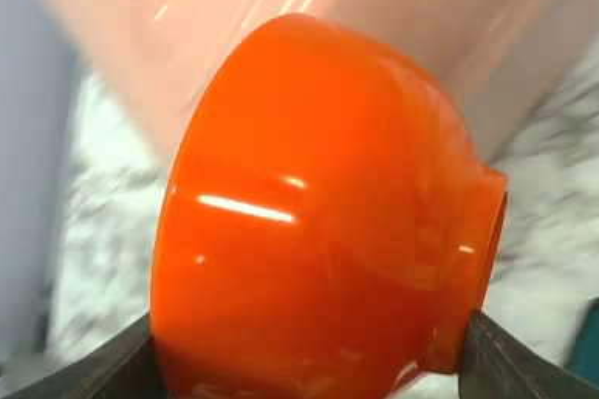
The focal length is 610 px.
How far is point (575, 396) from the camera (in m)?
0.090
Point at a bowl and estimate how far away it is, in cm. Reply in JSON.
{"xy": [310, 218], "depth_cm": 11.2}
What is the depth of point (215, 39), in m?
0.247
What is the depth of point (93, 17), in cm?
30.5
